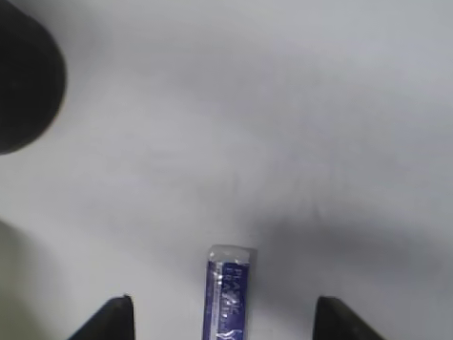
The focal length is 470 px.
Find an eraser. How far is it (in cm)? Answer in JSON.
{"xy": [228, 300], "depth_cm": 23.3}
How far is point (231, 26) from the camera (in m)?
0.252
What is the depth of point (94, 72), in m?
0.262
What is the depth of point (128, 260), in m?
0.254
